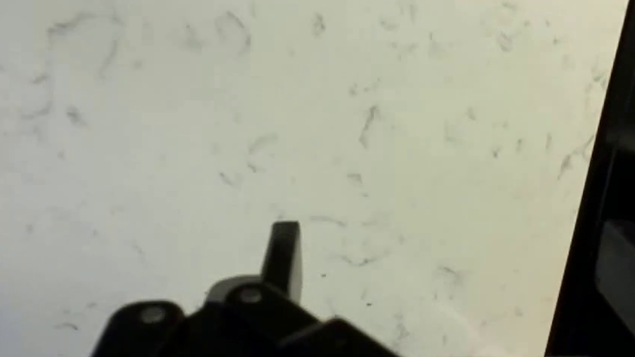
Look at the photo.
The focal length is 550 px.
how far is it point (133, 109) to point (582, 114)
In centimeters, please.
~30.7cm
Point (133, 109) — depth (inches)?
~11.9in
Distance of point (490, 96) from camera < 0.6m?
Yes
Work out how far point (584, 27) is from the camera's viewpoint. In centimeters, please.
~37.7cm
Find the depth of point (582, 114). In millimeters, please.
~397mm
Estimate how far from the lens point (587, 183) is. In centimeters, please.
~41.9cm
